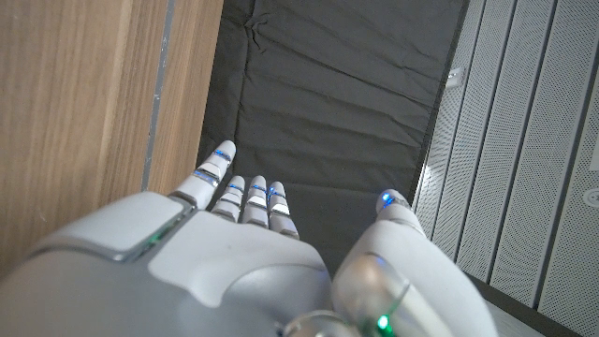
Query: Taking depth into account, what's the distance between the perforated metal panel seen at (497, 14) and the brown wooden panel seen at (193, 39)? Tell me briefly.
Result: Close to 74.9 inches.
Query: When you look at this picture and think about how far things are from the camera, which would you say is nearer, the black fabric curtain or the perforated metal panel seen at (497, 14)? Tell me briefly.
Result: Closer: the black fabric curtain
